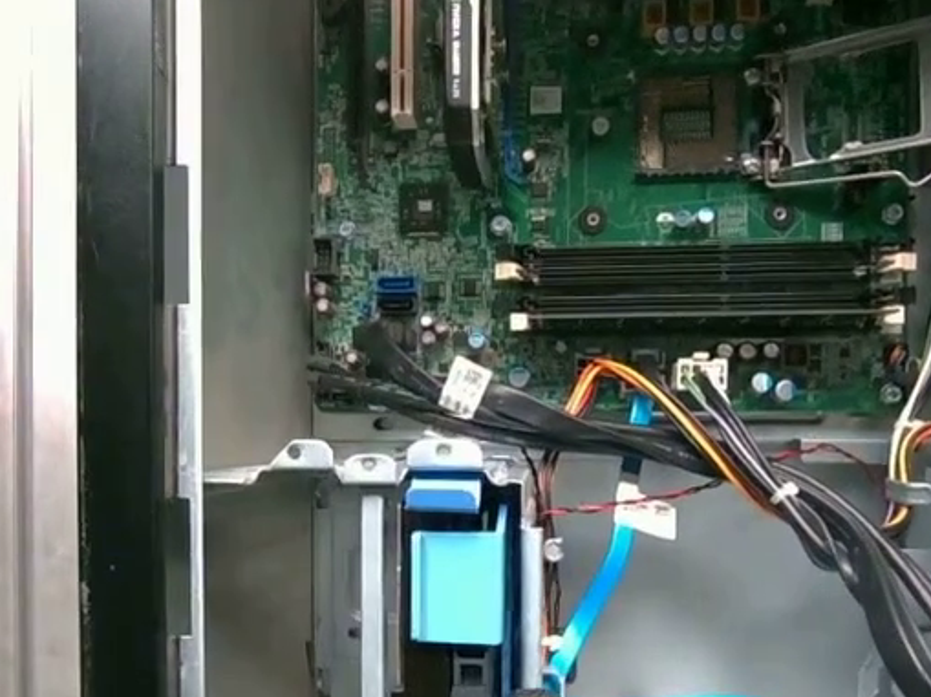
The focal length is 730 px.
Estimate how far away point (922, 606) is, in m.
0.214
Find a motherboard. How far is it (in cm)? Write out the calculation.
Position in the image: (659, 183)
Opposite edges: (313, 186), (909, 209)
Apparent span = sqrt((909 - 313)**2 + (209 - 186)**2) = 596 px
Real span ~ 24.3 cm
Distance = focal length * real span / apparent span = 730 * 24.3 / 596 = 29.8 cm
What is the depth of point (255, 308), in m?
0.251
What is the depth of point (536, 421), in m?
0.239
